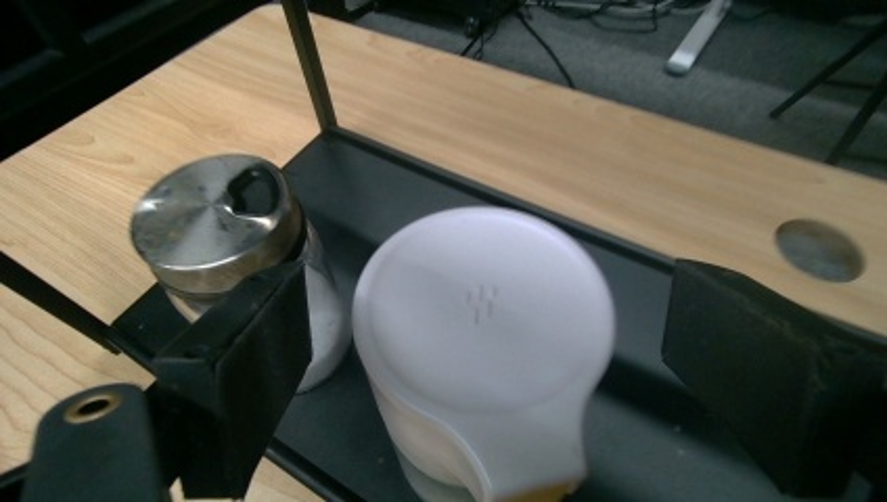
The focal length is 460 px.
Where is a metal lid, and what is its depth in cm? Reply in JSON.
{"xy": [216, 226], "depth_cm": 14.9}
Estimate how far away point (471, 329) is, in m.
0.100
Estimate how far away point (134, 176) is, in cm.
33.9
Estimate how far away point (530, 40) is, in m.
1.618
